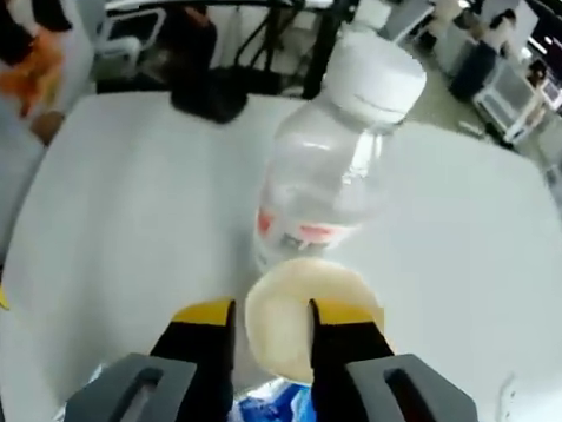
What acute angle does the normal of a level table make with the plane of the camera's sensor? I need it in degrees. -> 59
